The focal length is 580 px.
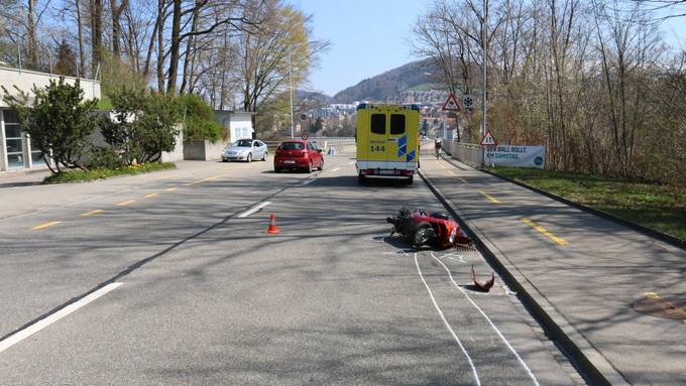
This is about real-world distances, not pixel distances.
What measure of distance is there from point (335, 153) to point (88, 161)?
1493 inches

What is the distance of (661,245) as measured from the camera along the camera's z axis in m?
8.91

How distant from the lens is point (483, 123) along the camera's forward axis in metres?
29.6

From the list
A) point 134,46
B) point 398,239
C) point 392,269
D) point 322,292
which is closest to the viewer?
point 322,292

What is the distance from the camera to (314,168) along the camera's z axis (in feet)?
97.5

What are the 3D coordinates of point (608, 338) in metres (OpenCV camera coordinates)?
(2.23, 1.22, 4.89)

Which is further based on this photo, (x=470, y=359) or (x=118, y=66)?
(x=118, y=66)

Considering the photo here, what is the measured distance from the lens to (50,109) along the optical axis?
21.2 metres

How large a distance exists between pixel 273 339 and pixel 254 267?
2.87 metres

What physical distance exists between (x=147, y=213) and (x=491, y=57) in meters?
39.8

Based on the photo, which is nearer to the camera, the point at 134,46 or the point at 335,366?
the point at 335,366

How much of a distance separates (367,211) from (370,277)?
6.48 meters

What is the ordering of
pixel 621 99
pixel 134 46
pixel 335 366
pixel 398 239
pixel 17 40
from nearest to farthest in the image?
pixel 335 366 → pixel 398 239 → pixel 621 99 → pixel 17 40 → pixel 134 46

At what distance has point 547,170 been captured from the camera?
26.5 meters

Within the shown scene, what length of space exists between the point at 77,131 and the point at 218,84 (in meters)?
44.0

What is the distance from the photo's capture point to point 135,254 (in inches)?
338

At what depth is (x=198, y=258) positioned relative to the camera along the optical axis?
328 inches

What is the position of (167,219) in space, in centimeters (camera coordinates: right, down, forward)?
(-368, 55, 1225)

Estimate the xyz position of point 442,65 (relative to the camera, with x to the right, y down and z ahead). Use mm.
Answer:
(9871, -12727, 57906)

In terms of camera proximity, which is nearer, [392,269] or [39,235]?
[392,269]

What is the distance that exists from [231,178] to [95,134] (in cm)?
1325

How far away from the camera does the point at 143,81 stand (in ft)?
144

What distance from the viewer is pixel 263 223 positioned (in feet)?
38.5
